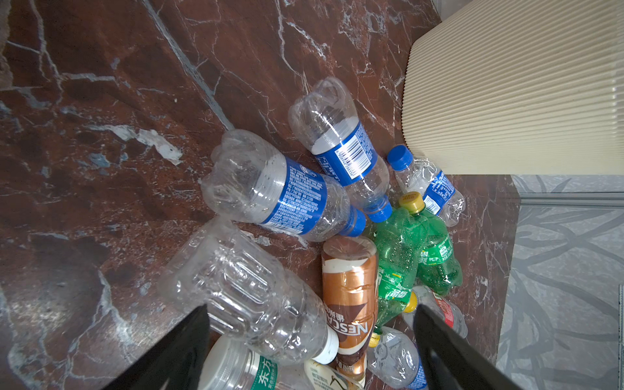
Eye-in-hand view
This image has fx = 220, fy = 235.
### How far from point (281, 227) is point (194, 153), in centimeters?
9 centimeters.

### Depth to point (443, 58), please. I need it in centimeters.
30 centimeters.

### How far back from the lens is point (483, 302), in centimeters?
55 centimeters.

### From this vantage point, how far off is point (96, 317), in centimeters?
15 centimeters.

